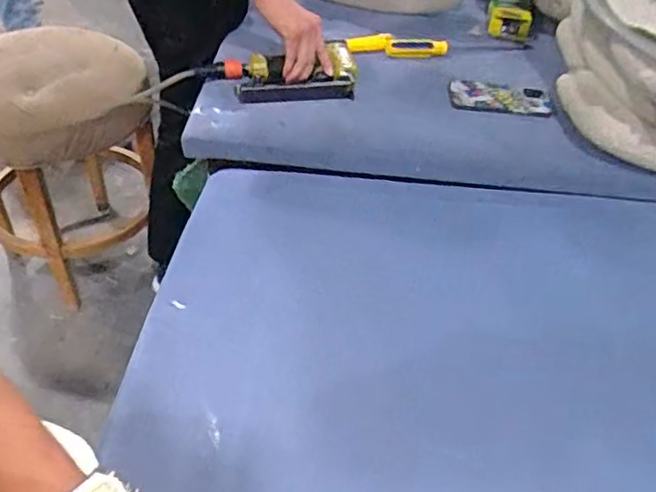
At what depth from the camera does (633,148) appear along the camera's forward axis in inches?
33.23

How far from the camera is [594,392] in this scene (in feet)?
2.194

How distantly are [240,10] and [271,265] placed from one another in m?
0.631

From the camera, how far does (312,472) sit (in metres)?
0.575

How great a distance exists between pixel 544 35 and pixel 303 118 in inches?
21.08

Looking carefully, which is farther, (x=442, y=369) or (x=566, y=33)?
(x=566, y=33)

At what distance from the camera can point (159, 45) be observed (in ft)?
4.154

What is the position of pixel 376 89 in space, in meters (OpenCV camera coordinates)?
(0.077, -0.249, 0.968)

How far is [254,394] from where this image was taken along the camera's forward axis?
0.619m

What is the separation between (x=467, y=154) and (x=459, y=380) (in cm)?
37.9

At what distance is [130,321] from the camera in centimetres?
165.8

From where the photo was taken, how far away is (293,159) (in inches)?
35.60

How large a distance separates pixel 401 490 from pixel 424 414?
0.083m

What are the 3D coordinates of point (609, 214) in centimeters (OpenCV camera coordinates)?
(40.2, -4.5, 86.8)

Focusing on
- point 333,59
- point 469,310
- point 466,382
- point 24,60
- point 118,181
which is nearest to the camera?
point 466,382

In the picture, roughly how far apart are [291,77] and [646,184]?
0.555 metres

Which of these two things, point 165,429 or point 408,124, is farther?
point 408,124

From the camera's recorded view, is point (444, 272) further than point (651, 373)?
Yes

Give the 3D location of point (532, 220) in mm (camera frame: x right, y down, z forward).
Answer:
(290, -36, 862)

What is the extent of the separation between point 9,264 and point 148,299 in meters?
0.426

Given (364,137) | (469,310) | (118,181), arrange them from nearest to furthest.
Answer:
1. (469,310)
2. (364,137)
3. (118,181)

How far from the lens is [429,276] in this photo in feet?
2.544

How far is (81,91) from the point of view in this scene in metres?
1.347
